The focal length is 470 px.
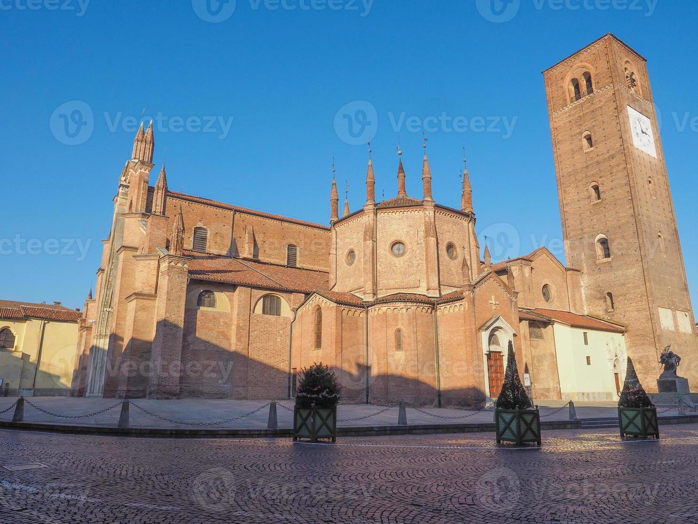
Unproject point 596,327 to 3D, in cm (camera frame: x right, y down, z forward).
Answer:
(1715, 454, 3291)

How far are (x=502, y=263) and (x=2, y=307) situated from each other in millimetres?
44625

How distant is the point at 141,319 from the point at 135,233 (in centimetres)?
643

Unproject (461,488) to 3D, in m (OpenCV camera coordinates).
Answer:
(1.61, 3.26, 6.83)

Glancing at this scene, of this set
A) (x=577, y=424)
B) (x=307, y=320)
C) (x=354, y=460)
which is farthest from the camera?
(x=307, y=320)

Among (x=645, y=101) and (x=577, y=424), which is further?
(x=645, y=101)

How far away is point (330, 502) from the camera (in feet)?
19.5

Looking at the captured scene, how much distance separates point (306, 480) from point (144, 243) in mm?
24805

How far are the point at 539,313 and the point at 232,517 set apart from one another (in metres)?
30.3

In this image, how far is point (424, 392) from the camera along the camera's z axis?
25.2 meters

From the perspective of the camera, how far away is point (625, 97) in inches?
1502

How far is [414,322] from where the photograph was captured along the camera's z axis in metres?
26.1

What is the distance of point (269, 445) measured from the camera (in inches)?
453

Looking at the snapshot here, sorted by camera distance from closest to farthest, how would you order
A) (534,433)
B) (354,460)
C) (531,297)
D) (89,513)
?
(89,513)
(354,460)
(534,433)
(531,297)

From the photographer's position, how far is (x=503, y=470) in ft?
27.1

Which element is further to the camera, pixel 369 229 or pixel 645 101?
pixel 645 101

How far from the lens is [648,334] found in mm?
33719

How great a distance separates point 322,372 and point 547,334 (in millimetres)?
23069

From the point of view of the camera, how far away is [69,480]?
271 inches

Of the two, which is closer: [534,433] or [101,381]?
[534,433]

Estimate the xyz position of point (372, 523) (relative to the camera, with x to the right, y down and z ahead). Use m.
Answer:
(0.25, 2.80, 5.08)

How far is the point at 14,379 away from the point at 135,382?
2088 centimetres

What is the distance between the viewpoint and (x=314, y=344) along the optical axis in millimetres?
27781
